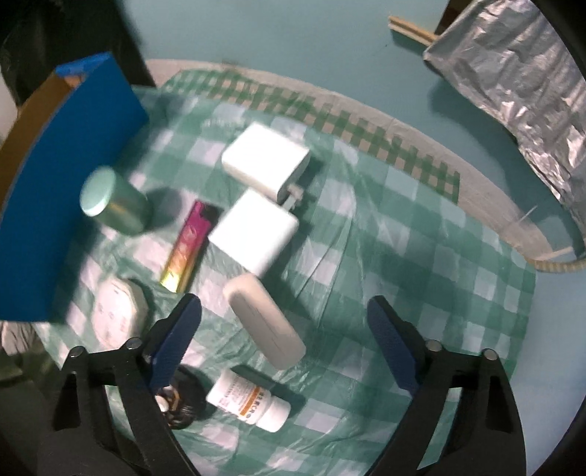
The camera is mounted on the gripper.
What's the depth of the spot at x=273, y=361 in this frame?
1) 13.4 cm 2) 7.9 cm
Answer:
1
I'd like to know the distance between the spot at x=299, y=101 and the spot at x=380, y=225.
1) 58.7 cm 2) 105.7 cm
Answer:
1
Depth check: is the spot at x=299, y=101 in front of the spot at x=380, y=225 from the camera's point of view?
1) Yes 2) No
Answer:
2
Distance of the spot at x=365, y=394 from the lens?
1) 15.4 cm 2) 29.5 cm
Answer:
1
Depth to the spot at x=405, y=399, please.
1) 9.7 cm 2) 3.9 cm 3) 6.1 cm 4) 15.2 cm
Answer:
4
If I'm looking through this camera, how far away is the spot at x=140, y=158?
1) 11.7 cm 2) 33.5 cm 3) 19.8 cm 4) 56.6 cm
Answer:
3
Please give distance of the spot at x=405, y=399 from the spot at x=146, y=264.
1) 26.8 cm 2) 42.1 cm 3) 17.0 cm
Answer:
1
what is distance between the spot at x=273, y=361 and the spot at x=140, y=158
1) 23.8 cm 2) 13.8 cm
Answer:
1
